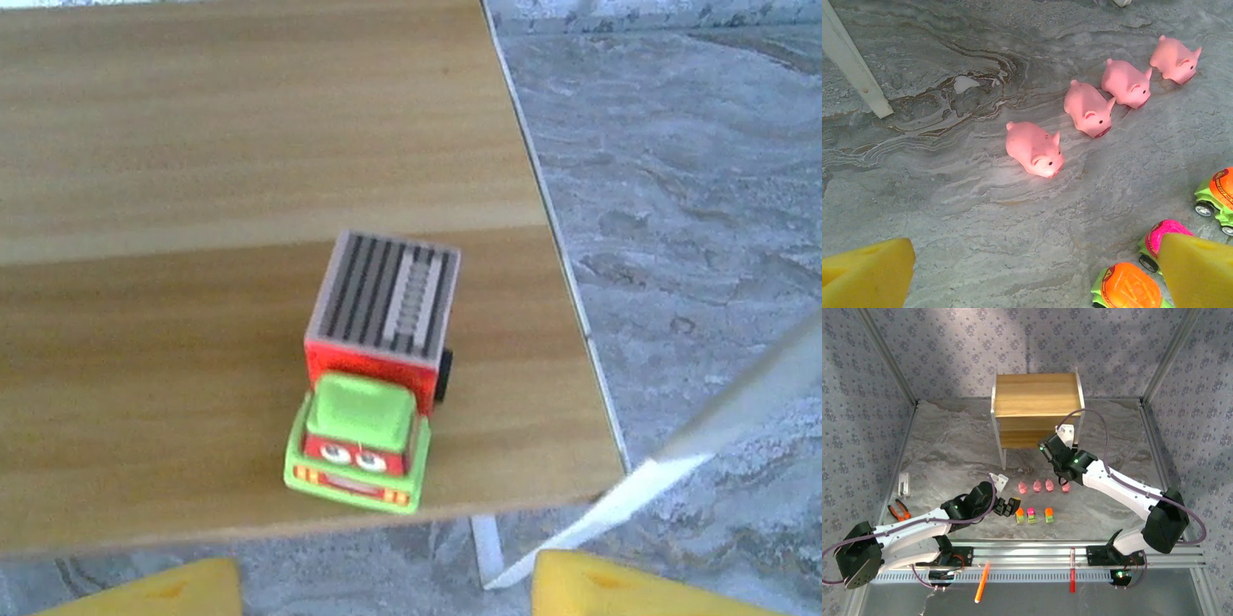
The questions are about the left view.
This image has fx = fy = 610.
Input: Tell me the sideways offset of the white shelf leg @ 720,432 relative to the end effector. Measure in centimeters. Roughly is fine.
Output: 6 cm right
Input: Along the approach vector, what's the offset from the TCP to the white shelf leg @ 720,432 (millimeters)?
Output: 15 mm
